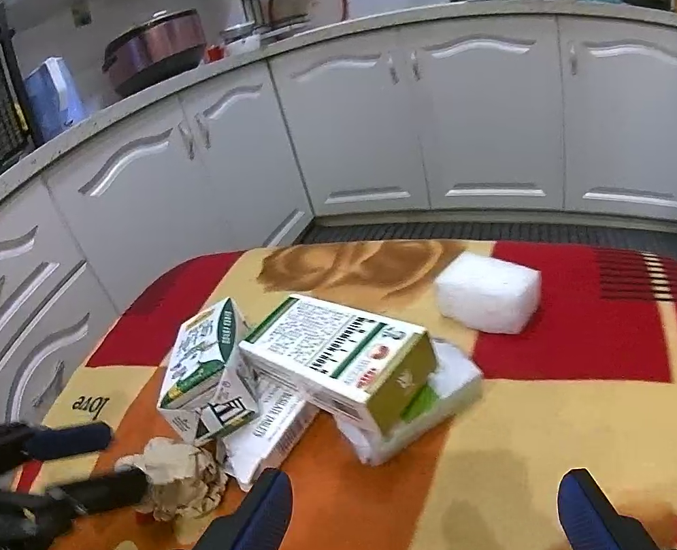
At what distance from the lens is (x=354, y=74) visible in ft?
4.08

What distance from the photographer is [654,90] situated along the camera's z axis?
879 mm

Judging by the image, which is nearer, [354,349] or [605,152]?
[354,349]

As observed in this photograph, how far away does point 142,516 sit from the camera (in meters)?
0.21

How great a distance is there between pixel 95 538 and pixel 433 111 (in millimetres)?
1307

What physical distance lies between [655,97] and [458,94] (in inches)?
23.31

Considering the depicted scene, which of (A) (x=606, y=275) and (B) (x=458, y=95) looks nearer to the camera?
(A) (x=606, y=275)

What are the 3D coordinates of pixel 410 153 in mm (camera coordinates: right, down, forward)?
(222, -410, 1346)

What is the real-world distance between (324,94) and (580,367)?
4.300ft

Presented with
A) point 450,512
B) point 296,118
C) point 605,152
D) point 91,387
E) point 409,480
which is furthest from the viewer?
point 296,118

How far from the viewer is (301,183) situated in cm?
155.5

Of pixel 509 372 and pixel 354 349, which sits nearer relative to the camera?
pixel 354 349

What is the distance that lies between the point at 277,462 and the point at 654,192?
4.528 feet

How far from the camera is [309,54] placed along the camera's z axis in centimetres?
125.2

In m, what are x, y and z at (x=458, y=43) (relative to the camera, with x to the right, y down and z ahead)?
(0.306, -0.698, 1.068)

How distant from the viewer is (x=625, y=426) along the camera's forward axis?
16.7 cm

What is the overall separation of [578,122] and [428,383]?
3.889 ft

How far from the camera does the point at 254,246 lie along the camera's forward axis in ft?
4.31

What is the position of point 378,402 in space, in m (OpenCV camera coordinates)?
(0.017, 0.055, 0.176)

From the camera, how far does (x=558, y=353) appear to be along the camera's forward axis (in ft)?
0.72

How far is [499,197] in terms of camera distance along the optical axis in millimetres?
1311

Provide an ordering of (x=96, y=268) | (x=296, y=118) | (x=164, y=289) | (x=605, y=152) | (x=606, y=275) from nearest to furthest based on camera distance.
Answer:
(x=606, y=275) → (x=164, y=289) → (x=96, y=268) → (x=605, y=152) → (x=296, y=118)

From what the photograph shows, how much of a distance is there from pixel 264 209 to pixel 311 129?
332 millimetres
